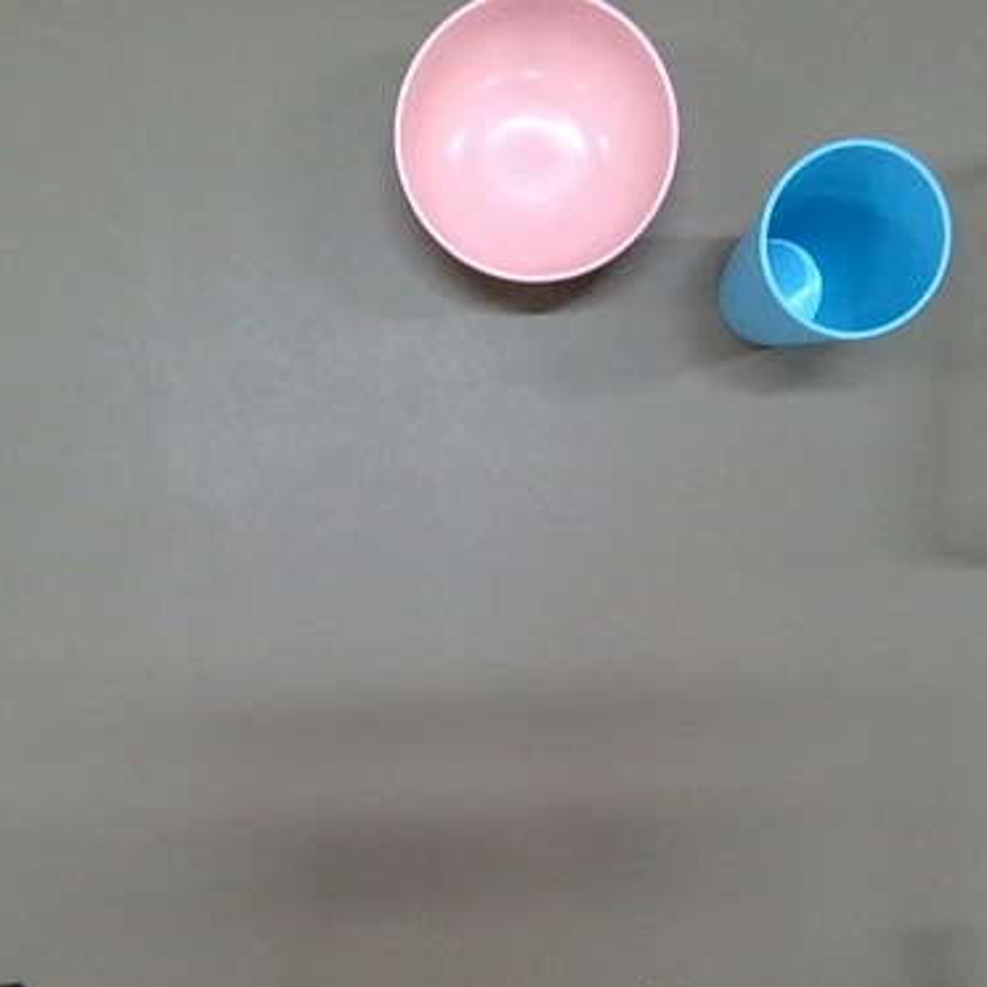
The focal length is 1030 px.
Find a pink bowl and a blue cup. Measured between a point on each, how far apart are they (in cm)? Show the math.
Pink bowl: at (539, 107), depth ≈ 51.5 cm
Blue cup: at (845, 250), depth ≈ 50.8 cm
Offset in the image plane ≈ 16.9 cm
Depth offset = 51.5 - 50.8 = 0.7 cm
Total distance = √(offset in the image plane² + depth offset²) = √(16.9² + 0.7²) = 16.9 cm
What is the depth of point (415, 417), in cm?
55.1
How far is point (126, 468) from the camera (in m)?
0.554
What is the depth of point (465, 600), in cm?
56.2
